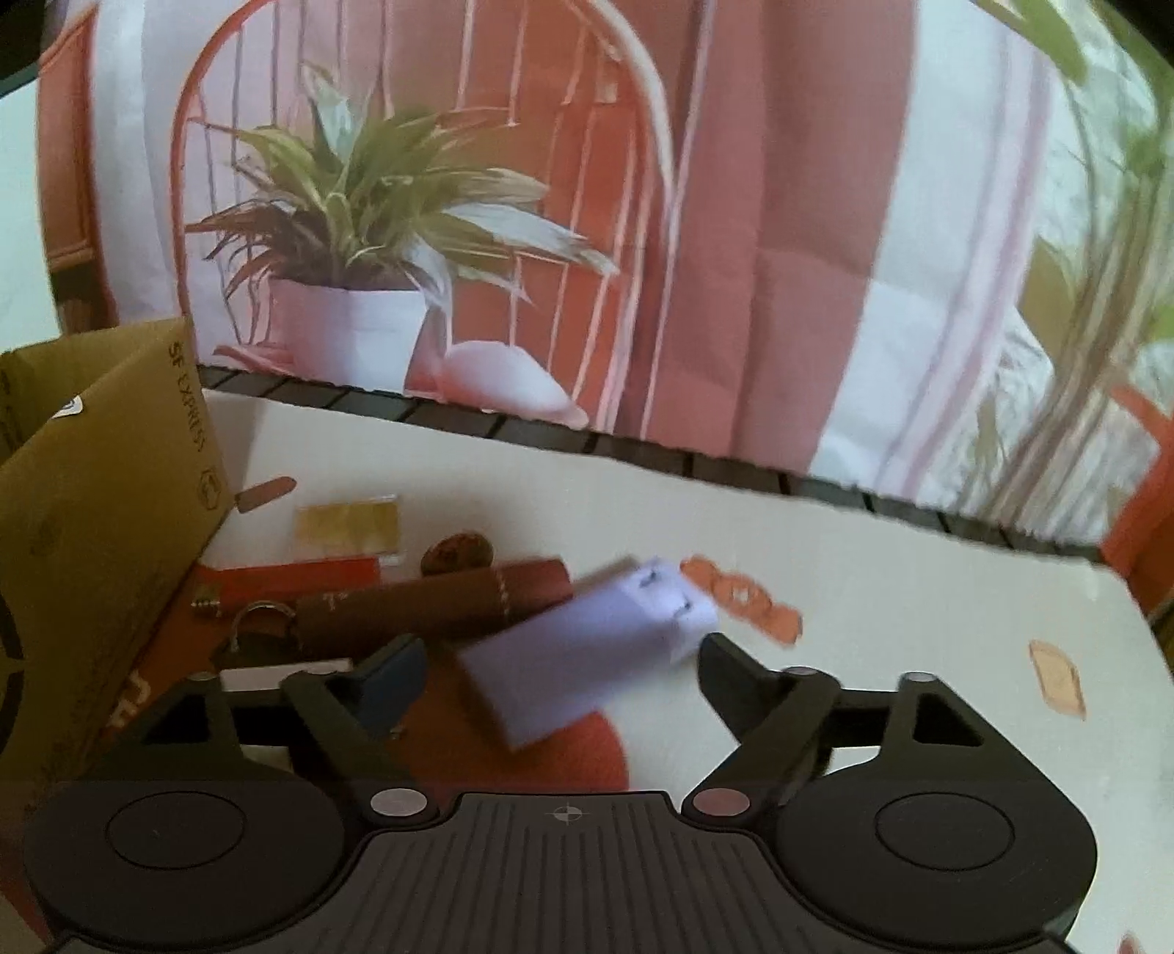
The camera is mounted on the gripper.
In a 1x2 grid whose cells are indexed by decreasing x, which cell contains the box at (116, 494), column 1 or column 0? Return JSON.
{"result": "column 1"}

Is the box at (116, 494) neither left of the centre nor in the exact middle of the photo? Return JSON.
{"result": "no"}

